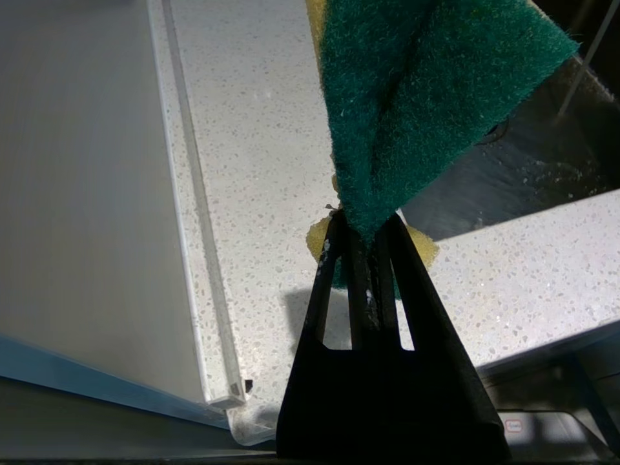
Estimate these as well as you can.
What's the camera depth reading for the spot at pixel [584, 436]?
33.9 inches.
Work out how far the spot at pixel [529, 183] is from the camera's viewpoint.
14.3 inches.
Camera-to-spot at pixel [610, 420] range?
35.4 inches.
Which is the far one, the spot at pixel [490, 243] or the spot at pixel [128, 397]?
The spot at pixel [490, 243].
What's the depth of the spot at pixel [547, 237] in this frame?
12.7 inches.
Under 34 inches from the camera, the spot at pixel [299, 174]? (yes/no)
Yes.
